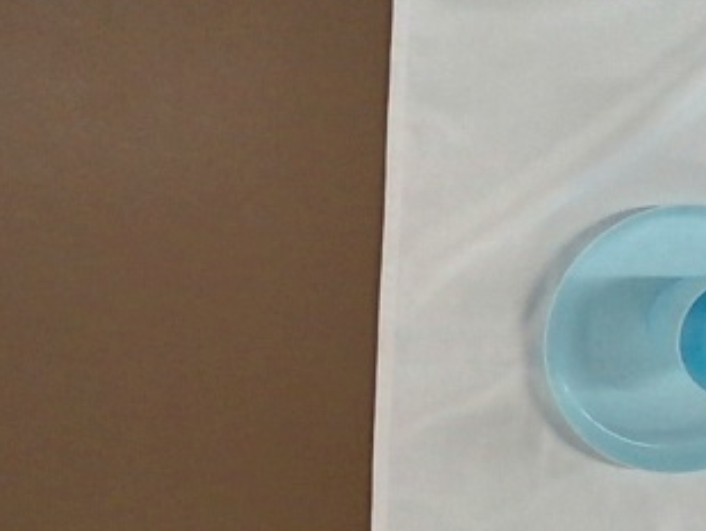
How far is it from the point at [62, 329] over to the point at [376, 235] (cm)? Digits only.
23
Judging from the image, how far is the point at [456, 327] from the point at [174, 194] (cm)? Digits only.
21
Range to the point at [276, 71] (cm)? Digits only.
60
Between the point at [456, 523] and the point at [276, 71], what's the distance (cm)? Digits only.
34
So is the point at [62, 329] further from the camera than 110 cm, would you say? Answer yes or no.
no
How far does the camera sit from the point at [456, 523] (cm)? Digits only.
63
